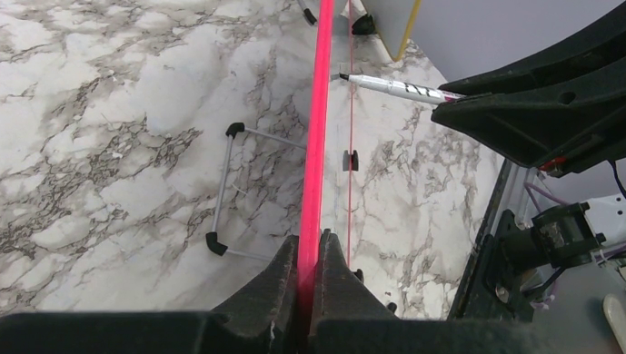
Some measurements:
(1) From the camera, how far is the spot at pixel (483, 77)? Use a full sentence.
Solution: The spot at pixel (483, 77) has a depth from the camera of 26.0 centimeters.
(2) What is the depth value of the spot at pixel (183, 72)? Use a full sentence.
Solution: The spot at pixel (183, 72) lies at roughly 45.0 centimeters from the camera.
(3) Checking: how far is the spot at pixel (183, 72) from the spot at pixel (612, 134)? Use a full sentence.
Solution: The direct distance between the spot at pixel (183, 72) and the spot at pixel (612, 134) works out to 40.4 centimeters.
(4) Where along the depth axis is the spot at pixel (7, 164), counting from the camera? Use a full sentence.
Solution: From the viewpoint of this photo, the spot at pixel (7, 164) is 31.5 centimeters away.
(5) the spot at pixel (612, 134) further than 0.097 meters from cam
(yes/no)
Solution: Yes
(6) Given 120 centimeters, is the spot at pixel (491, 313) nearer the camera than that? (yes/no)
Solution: Yes
